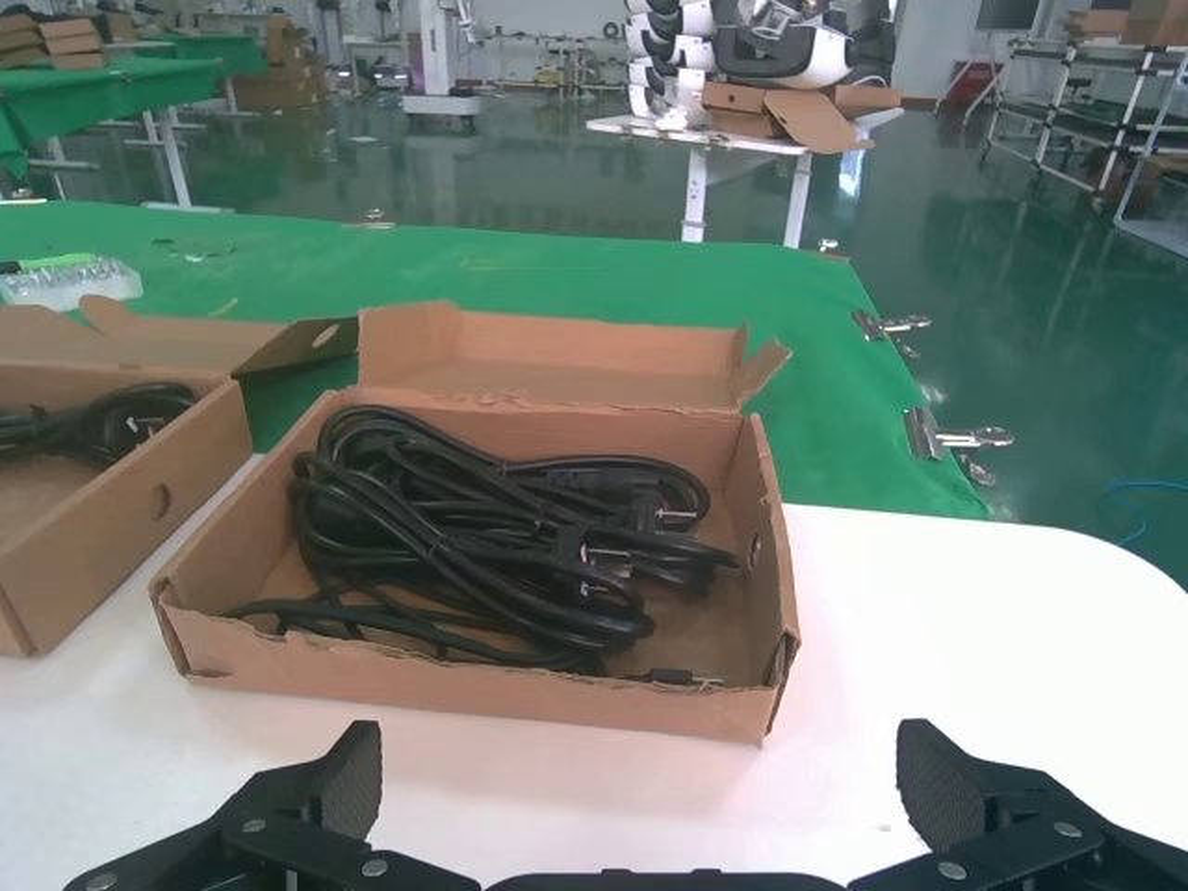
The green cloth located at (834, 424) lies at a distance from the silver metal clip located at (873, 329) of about 19.5 cm.
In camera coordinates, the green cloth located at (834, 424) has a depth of 52.3 cm.
